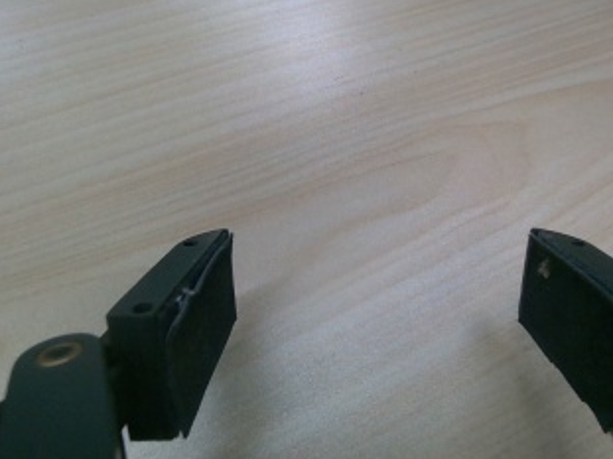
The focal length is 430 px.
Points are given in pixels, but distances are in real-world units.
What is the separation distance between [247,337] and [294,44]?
0.117 m

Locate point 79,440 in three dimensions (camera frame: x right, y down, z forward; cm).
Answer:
(-2.5, 2.4, 5.0)

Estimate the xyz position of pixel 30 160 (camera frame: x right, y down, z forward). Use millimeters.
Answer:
(-91, -23, 147)

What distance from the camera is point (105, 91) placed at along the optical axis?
0.161 m

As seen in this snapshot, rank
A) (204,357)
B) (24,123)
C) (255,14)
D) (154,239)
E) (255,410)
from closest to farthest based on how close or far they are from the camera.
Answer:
(204,357), (255,410), (154,239), (24,123), (255,14)

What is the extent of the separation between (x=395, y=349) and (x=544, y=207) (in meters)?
0.067

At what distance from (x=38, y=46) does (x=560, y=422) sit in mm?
219

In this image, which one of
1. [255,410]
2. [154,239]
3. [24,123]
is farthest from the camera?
[24,123]

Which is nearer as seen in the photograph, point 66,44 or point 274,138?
point 274,138

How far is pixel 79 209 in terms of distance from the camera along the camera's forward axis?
13.6 centimetres

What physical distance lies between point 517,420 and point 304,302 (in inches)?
2.41

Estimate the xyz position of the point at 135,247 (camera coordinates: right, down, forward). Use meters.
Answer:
(-0.050, 0.005, 0.129)

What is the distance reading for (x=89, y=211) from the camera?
0.136 m

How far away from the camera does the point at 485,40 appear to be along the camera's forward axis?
0.550ft

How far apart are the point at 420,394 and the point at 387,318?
21mm

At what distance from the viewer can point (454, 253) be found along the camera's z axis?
0.404 feet

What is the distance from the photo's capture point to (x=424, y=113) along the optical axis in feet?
0.492

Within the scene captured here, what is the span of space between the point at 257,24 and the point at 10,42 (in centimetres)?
9.7

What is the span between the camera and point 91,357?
6.3 cm

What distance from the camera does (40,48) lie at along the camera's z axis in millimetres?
174

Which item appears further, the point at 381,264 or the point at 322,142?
the point at 322,142

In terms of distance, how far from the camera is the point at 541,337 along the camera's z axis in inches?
3.45
